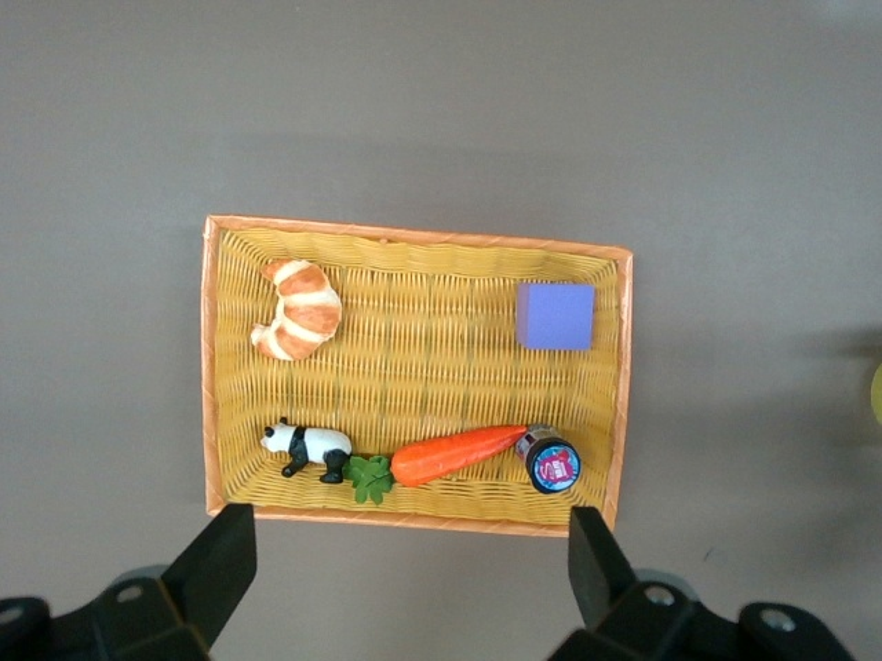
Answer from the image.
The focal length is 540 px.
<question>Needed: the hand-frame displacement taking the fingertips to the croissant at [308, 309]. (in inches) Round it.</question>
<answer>Left by 5 inches, then up by 2 inches, then forward by 13 inches.</answer>
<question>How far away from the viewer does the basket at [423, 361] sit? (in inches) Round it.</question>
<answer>~22 inches.</answer>
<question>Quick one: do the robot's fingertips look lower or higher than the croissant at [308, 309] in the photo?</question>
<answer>Lower.</answer>
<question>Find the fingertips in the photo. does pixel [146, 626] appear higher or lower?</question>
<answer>Lower.</answer>
